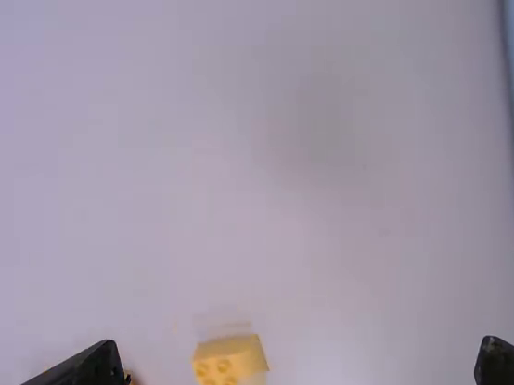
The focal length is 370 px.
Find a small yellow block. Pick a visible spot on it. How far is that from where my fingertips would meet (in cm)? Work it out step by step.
Where the fingertips would meet: pixel (299, 360), depth ≈ 9.5 cm
Small yellow block: pixel (226, 362), depth ≈ 25.4 cm
Forward = object depth - fingertip depth = 25.4 - 9.5 = 15.9 cm
Right of the fingertips ≈ -5.0 cm
Down from the fingertips ≈ 6.0 cm
Straight-line distance = sqrt(forward^2 + right^2 + down^2) = sqrt(15.9^2 + (-5.0)^2 + 6.0^2) = 17.7 cm
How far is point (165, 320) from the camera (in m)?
0.265
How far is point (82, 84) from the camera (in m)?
0.213
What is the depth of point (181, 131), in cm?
21.9
